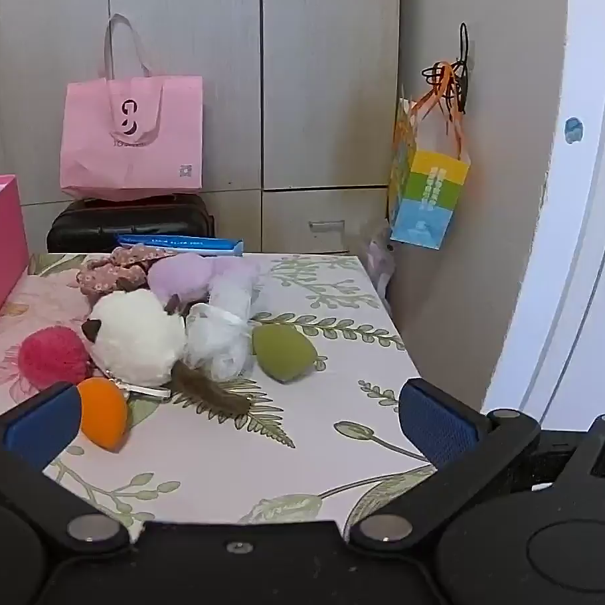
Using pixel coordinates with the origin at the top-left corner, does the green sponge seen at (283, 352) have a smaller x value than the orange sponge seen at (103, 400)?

no

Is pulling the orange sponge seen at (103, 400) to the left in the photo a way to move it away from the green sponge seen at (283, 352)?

yes

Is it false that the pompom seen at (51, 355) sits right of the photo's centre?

yes

